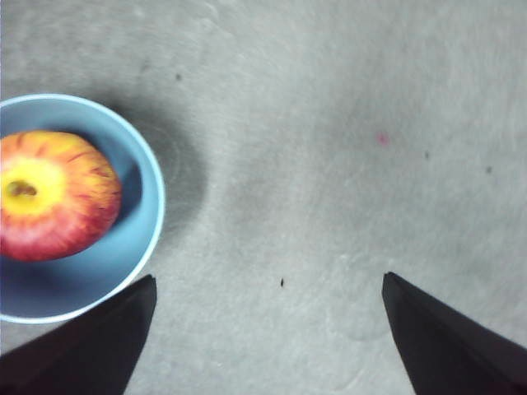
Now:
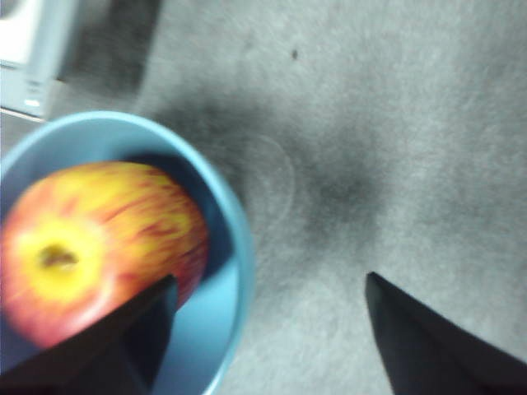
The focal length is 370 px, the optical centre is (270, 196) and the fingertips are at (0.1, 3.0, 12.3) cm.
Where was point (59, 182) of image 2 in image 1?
[27, 137]
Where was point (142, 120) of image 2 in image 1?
[88, 101]
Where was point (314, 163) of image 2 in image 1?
[192, 146]
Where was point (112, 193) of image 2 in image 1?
[71, 145]
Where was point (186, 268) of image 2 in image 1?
[113, 203]
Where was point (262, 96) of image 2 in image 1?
[155, 101]
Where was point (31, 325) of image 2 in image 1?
[4, 236]
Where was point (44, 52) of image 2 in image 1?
out of view
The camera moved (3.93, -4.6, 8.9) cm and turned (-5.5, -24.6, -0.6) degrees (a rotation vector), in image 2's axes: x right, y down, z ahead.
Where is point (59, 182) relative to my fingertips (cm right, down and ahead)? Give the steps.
Match in image 1: (27, 137)
Lens distortion: small
Corrected for the turn = (27, 137) rotated by (5.5, 24.6, 0.6) degrees = (212, 110)
Shift in x = 212 − 59 = 153 px
Pixels from centre = 212 − 270 = -58 px
Depth = (focal length × move right − pixels from centre × move ahead) ÷ shift = (370 × 3.93 − (-58) × 8.9) ÷ 153 = (1454.1 − (-516.2)) ÷ 153 = 1970.3 ÷ 153 = 12.9 cm
Right of the camera = (x − centre x) × depth ÷ focal length = (59 − 270) × 12.9 ÷ 370 = -7.4 cm
Down from the camera = (y − centre y) × depth ÷ focal length = (182 − 196) × 12.9 ÷ 370 = -0.5 cm
From the fingertips = (right, down, depth) − fingertips = (-7.4, -0.5, 12.9) − (0.1, 3.0, 12.3) = (-7.5, -3.5, 0.6) cm
Between the fingers? no
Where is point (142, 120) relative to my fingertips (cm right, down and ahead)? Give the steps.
Match in image 1: (88, 101)
Lens distortion: small
Corrected for the turn = (88, 101) rotated by (5.5, 24.6, 0.6) degrees = (258, 73)
Shift in x = 258 − 142 = 116 px
Pixels from centre = 258 − 270 = -12 px
Depth = (focal length × move right − pixels from centre × move ahead) ÷ shift = (370 × 3.93 − (-12) × 8.9) ÷ 116 = (1454.1 − (-106.8)) ÷ 116 = 1560.9 ÷ 116 = 13.5 cm
Right of the camera = (x − centre x) × depth ÷ focal length = (142 − 270) × 13.5 ÷ 370 = -4.7 cm
Down from the camera = (y − centre y) × depth ÷ focal length = (120 − 196) × 13.5 ÷ 370 = -2.8 cm
From the fingertips = (right, down, depth) − fingertips = (-4.7, -2.8, 13.5) − (0.1, 3.0, 12.3) = (-4.8, -5.8, 1.2) cm
Between the fingers? no
